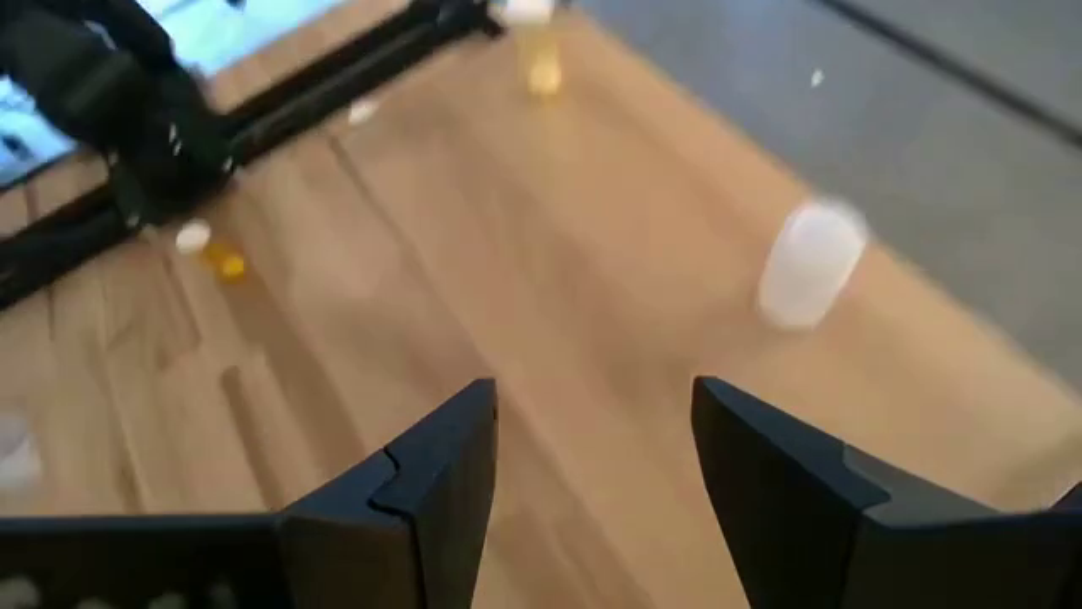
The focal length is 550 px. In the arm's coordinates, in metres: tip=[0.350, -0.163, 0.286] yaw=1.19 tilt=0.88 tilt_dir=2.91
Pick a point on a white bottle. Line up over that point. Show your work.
White bottle: at (820, 242)
Where the gripper would land: (636, 510)
Offset right in the picture ≈ 0.083 m
Offset up in the picture ≈ 0.092 m
Picture right, in the arm's axes = (cos(yaw), sin(yaw)) = (cos(1.19), sin(1.19)) = (0.372, 0.928)
Picture up, in the arm's axes = (-sin(yaw), cos(yaw)) = (-0.928, 0.372)
Move = offset right × picture right + offset up × picture up = 0.083 × (0.372, 0.928) + 0.092 × (-0.928, 0.372) = (-0.055, 0.111) m
New position = tip + move = (0.350, -0.163) + (-0.055, 0.111) = (0.295, -0.052) m
Length of the move = √((-0.055)² + 0.111²) = 0.124 m
Lined up already (within 0.02 m)? 0.124 ≥ 0.02, so no
